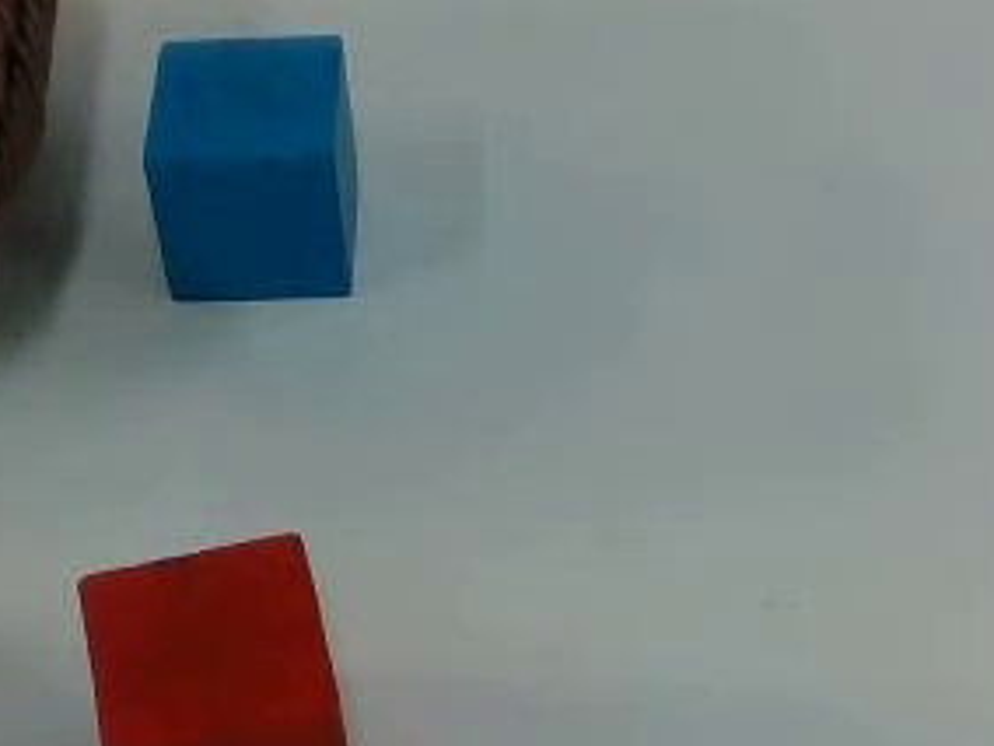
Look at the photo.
As the crow flies, the blue cube at (x=250, y=148) to the red cube at (x=208, y=656) is 160 millimetres.
The image puts the red cube at (x=208, y=656) at a depth of 433 millimetres.
The distance from the camera to the blue cube at (x=250, y=148) is 535 millimetres.
Width-wise, the blue cube at (x=250, y=148) comes in at 54 millimetres.
